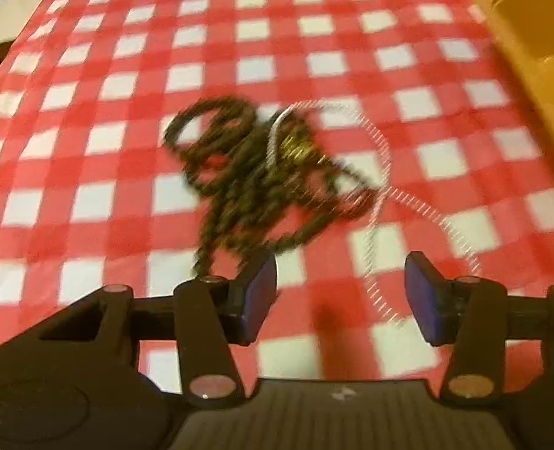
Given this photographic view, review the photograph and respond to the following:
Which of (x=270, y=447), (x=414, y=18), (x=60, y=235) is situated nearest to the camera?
(x=270, y=447)

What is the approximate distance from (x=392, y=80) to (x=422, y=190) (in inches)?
3.92

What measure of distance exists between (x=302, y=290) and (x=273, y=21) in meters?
0.246

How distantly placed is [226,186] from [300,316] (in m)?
0.083

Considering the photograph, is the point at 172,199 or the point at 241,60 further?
the point at 241,60

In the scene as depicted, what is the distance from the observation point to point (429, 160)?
0.843 ft

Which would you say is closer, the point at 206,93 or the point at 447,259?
the point at 447,259

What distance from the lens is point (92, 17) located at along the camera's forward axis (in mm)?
377

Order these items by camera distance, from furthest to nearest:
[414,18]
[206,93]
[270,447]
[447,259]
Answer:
[414,18]
[206,93]
[447,259]
[270,447]

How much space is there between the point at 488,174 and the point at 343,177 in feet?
0.292

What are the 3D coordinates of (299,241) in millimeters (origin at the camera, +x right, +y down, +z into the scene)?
(11, 9, 232)

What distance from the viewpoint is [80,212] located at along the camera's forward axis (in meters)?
0.253

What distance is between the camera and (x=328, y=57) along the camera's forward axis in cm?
31.9

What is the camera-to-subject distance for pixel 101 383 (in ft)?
0.212

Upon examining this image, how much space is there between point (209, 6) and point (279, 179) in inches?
8.91

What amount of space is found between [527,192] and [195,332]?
225 mm

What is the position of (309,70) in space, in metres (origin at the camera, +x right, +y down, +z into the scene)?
(0.022, -0.114, 0.311)

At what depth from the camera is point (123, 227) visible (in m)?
0.246

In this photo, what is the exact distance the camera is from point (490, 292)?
0.297 feet

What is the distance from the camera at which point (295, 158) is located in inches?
9.94

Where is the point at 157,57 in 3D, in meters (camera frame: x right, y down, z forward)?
(-0.101, -0.132, 0.332)

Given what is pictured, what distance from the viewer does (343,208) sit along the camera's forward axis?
0.797 ft

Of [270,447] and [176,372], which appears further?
[176,372]
